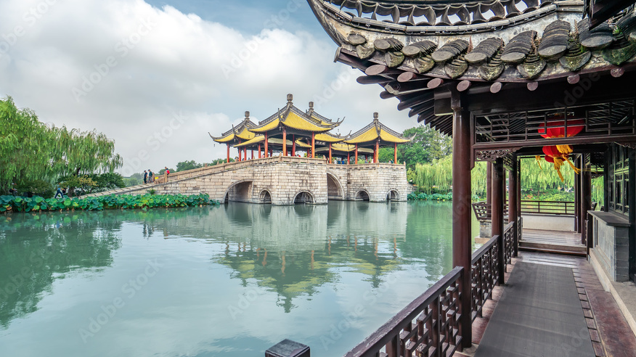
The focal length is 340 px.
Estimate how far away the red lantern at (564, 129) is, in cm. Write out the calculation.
Opposite edges: (538, 130), (584, 127)
True size ≈ 34.2 cm
Apparent size = √((584 - 538)² + (130 - 127)²) = 46 px
Distance from the camera = focal length × true size / apparent size = 340 × 34.2 / 46 = 252.8 cm
